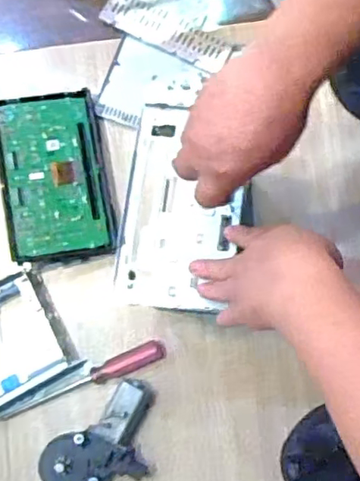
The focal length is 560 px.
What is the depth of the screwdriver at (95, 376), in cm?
65.5
